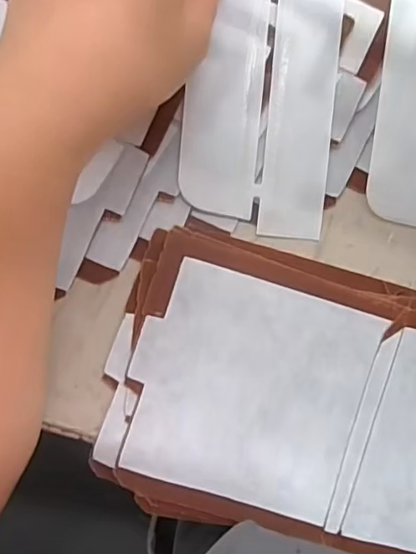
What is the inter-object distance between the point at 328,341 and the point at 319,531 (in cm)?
9.3

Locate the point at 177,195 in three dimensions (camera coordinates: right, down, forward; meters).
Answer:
(-0.013, -0.038, 0.261)

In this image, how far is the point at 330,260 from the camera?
264mm

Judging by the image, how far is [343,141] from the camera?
25.9 centimetres

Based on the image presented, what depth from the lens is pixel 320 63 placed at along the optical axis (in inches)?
9.96

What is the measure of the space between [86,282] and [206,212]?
0.07 m

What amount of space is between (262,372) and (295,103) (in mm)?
127

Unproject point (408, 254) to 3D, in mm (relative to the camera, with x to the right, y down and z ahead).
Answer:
(101, -11, 264)

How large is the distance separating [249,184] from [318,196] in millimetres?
33

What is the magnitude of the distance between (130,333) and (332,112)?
14.1 cm

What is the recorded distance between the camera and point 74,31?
0.19m

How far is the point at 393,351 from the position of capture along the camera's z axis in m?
0.26

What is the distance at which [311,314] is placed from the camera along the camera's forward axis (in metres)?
0.26

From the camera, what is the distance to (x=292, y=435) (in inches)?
10.13

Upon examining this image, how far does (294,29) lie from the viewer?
0.25 metres

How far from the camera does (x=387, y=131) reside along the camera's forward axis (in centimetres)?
25.5

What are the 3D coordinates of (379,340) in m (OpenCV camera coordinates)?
(0.084, 0.031, 0.257)

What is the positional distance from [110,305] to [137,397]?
4.5cm
